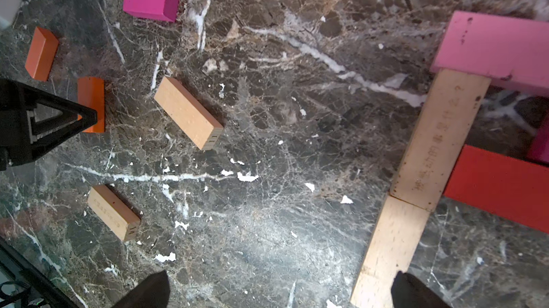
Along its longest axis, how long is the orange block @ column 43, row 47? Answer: Roughly 6.5 cm
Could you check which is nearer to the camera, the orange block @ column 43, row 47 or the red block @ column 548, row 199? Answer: The red block
